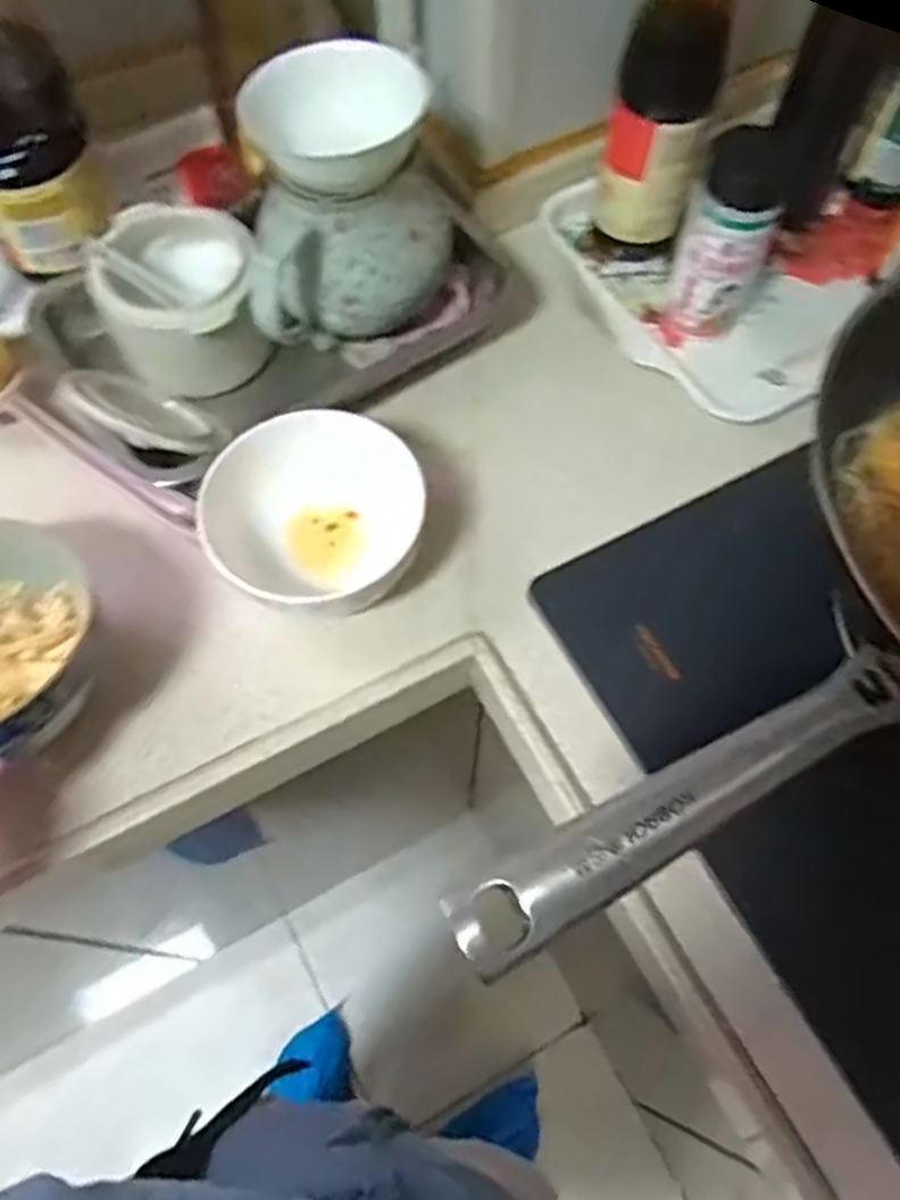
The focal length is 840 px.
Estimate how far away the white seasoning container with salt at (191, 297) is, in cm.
59.4
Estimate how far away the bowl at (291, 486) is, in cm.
52.7
